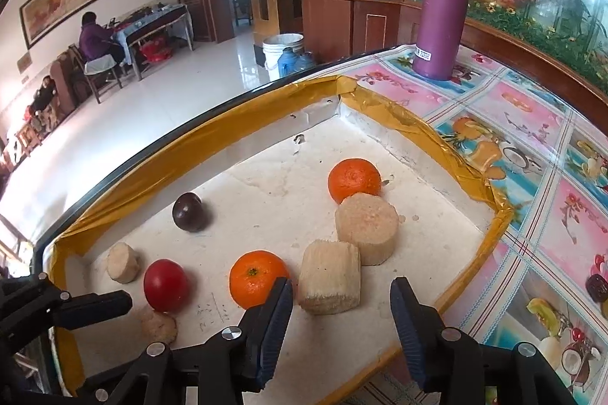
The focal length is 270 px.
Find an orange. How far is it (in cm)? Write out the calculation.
Location: (351, 177)
Edges: (327, 184), (379, 173)
Size in pixels = √((379 − 327)² + (184 − 173)²) = 53 px
Real size ≈ 3.5 cm
Distance from the camera = focal length × real size / size in pixels = 270 × 3.5 / 53 = 17.8 cm
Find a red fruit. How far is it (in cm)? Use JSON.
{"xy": [165, 281], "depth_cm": 12.5}
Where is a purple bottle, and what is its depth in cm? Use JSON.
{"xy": [444, 12], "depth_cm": 24.7}
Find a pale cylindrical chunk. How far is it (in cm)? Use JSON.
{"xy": [366, 220], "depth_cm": 14.8}
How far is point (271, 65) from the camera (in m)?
1.565
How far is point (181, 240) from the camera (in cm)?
16.8
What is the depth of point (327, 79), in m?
0.208
